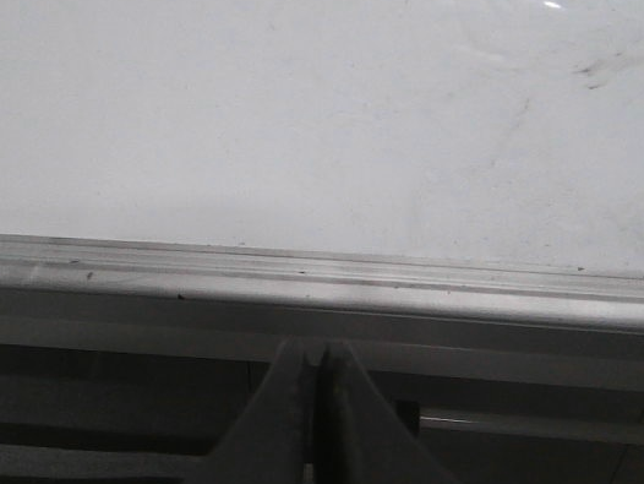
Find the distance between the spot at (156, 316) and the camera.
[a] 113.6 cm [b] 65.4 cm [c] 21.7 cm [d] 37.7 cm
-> c
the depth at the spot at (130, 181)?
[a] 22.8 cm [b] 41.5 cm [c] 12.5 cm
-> a
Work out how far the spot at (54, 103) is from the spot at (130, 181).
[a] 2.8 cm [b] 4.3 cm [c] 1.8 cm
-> b
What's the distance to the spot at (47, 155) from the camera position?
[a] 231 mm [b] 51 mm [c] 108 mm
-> a
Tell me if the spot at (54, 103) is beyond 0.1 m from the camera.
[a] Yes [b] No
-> a
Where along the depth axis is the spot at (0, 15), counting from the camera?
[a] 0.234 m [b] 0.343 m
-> a
